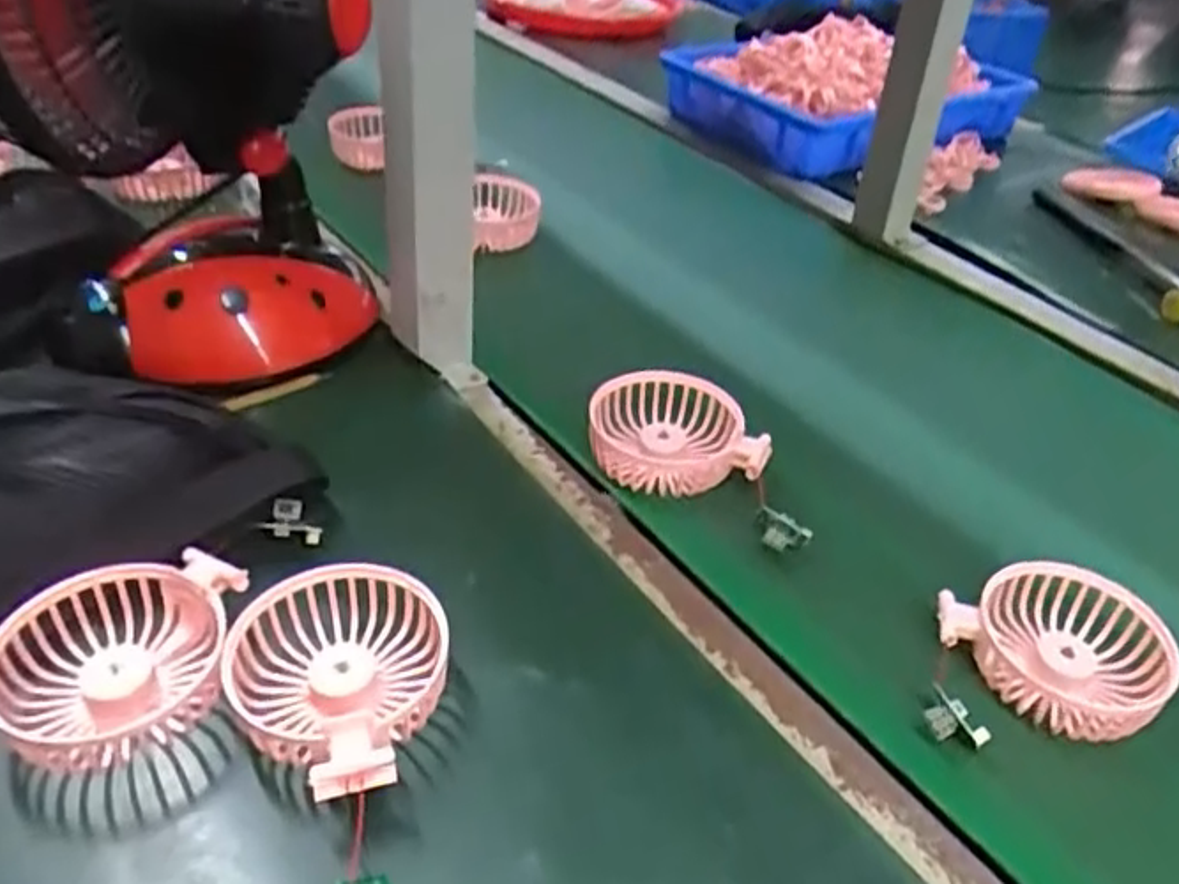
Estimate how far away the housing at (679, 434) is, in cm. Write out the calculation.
Endpoints: (588, 437), (771, 438)
Real size ≈ 10.7 cm
Apparent size = sqrt((771 - 588)^2 + (438 - 437)^2) = 183 px
Focal length ≈ 980 px
Distance from the camera = focal length * real size / apparent size = 980 * 10.7 / 183 = 57.3 cm
